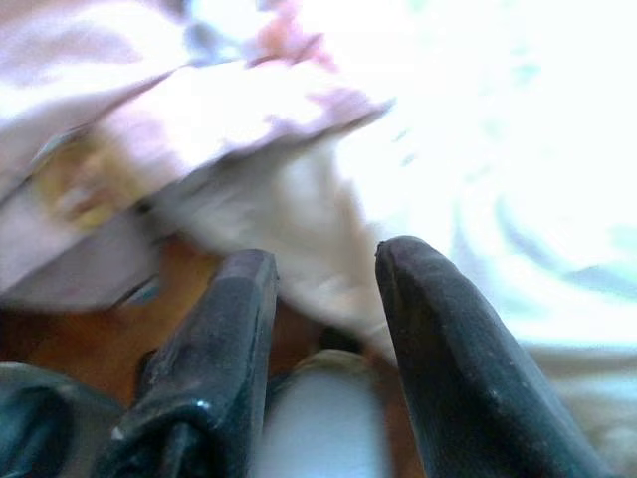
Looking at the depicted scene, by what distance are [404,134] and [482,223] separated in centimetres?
8.0

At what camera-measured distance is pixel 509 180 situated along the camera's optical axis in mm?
269

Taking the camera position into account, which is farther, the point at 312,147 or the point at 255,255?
the point at 312,147

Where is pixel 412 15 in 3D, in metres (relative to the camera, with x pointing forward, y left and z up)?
(0.283, -0.071, 0.158)

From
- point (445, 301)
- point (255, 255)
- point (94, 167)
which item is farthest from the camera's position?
point (94, 167)

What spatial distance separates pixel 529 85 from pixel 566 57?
3.5cm

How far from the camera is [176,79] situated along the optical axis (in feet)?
0.74

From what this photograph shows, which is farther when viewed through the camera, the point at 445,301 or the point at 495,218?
the point at 495,218

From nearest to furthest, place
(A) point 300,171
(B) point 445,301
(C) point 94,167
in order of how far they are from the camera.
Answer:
(B) point 445,301, (C) point 94,167, (A) point 300,171

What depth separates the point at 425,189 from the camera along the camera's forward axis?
10.55 inches

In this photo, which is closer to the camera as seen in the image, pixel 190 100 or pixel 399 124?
pixel 190 100

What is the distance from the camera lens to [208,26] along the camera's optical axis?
0.730 feet

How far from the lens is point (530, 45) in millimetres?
282

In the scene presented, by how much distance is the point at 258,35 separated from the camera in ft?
0.76

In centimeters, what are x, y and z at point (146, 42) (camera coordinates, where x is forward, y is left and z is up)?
(22.4, 9.5, 10.9)

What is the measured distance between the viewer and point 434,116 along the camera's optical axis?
0.904 ft

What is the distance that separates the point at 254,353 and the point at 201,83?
202 millimetres

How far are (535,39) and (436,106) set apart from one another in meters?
0.09

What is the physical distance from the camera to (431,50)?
0.28m

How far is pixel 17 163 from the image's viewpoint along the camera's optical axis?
0.708 feet

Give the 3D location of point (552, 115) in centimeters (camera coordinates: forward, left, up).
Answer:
(27.5, -16.8, 8.4)

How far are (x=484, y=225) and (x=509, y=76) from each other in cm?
11.1
